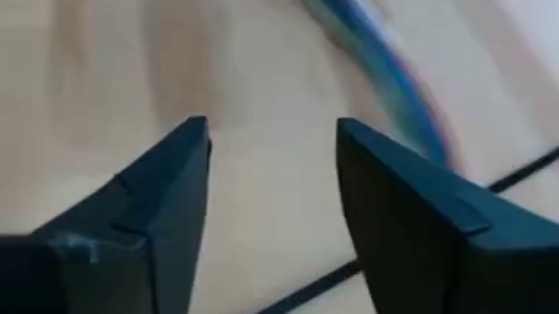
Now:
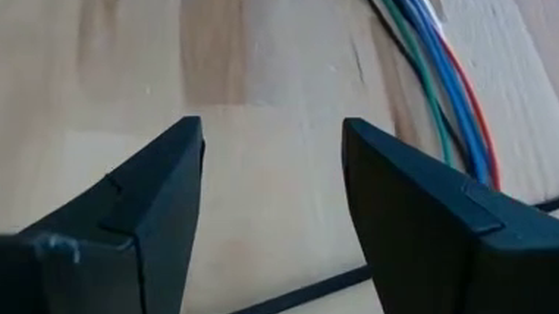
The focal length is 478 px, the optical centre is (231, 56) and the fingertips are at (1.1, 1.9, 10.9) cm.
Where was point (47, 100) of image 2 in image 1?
[29, 155]
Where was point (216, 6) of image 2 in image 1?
[178, 45]
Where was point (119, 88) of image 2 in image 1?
[96, 133]
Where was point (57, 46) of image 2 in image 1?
[32, 103]
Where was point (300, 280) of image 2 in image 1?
[287, 288]
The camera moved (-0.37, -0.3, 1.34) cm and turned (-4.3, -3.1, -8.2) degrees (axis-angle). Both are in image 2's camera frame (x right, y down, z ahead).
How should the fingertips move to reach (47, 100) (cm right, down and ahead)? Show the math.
Match in image 1: (29, 155)
Lens distortion: small, but the point shifts too little to triangulate reliably
Estimated depth ≈ 18.6 cm
Right of the camera = (x - centre x) · depth / focal length = (47 - 231) · 18.6 / 478 = -7.2 cm
Down from the camera = (y - centre y) · depth / focal length = (100 - 56) · 18.6 / 478 = 1.7 cm
Offset = (right, down, depth) - fingertips = (-7.2, 1.7, 18.6) - (1.1, 1.9, 10.9) = (-8.3, -0.2, 7.7) cm
Would the fingertips close on that exact spot? no
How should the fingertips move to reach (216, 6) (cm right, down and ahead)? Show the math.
Match in image 1: (178, 45)
Lens distortion: small
Corrected for the turn = (178, 45) rotated by (4.3, 3.1, 8.2) degrees = (208, 4)
Disparity in x = 208 - 216 = -8 px, too small to triangulate
Estimated depth ≈ 22.1 cm
Right of the camera = (x - centre x) · depth / focal length = (216 - 231) · 22.1 / 478 = -0.7 cm
Down from the camera = (y - centre y) · depth / focal length = (6 - 56) · 22.1 / 478 = -2.3 cm
Offset = (right, down, depth) - fingertips = (-0.7, -2.3, 22.1) - (1.1, 1.9, 10.9) = (-1.8, -4.2, 11.2) cm
Would the fingertips close on that exact spot? no
